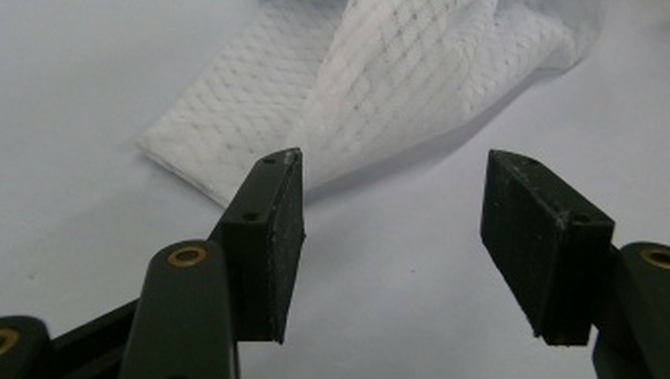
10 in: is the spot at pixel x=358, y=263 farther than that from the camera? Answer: no
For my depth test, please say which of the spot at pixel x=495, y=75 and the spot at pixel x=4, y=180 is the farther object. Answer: the spot at pixel x=495, y=75
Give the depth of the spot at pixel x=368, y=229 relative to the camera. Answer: 6 in
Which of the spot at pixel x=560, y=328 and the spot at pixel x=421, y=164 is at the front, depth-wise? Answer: the spot at pixel x=560, y=328
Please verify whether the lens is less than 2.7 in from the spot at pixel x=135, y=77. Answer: no
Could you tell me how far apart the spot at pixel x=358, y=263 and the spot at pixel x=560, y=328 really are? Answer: 3 in
